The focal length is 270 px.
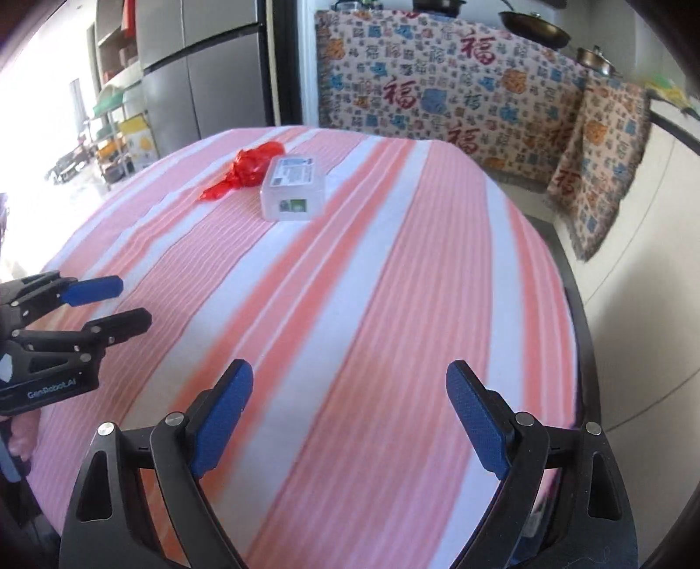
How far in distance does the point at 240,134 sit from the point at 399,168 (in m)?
0.318

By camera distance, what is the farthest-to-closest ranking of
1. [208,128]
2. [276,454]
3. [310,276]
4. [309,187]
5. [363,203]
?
[208,128] → [363,203] → [309,187] → [310,276] → [276,454]

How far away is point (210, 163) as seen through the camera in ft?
1.095

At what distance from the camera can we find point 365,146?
349 mm

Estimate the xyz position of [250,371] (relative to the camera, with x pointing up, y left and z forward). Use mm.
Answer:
(-37, 43, 110)

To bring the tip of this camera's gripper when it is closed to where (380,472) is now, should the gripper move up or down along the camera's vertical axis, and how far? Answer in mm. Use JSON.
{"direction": "down", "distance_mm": 50}

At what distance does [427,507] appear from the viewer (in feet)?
0.300

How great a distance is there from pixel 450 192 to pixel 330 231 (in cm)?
14.1

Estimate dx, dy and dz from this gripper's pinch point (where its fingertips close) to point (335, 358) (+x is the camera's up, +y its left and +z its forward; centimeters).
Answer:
(-0.2, 0.8, 1.8)

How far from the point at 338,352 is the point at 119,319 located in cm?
14.5

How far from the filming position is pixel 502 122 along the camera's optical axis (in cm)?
65.5

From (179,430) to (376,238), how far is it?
0.621ft

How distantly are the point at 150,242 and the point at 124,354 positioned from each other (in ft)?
0.425

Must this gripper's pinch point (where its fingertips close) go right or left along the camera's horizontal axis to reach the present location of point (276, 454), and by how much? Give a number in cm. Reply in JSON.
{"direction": "left", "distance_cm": 3.6}

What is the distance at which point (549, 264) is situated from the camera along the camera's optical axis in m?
0.198

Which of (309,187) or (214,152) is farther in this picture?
(214,152)

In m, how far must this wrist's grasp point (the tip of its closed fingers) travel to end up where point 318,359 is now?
0.025

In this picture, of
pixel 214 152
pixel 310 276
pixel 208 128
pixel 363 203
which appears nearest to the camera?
pixel 310 276

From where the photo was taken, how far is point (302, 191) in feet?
0.715

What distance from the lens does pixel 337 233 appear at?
0.719ft

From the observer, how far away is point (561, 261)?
31.38 inches

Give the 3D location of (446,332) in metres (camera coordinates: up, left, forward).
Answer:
(-0.026, -0.060, 0.155)

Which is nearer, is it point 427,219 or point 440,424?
point 440,424

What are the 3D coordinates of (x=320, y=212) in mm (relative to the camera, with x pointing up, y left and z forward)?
(67, 23, 232)

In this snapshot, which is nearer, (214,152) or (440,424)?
(440,424)

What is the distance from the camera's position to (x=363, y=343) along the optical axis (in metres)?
0.153

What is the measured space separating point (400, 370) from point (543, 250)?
0.638ft
